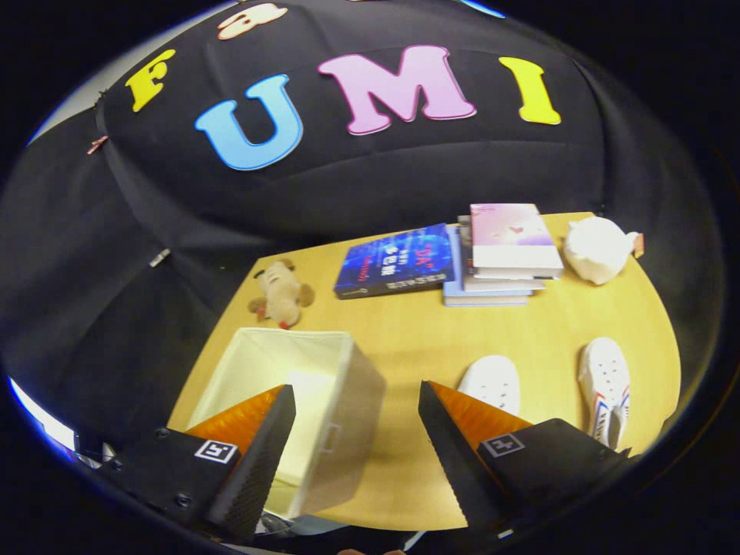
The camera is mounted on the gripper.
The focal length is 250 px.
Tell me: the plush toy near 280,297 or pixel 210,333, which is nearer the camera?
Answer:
Pretty sure it's the plush toy near 280,297.
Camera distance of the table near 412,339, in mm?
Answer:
Close to 449 millimeters.
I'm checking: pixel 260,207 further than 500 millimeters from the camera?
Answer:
yes
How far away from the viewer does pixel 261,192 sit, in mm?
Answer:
Pixel 261,192 sits about 762 millimeters away.
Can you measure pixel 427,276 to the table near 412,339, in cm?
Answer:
Roughly 14.3 centimeters in a straight line.
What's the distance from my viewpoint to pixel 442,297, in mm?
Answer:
Roughly 512 millimeters from the viewpoint.
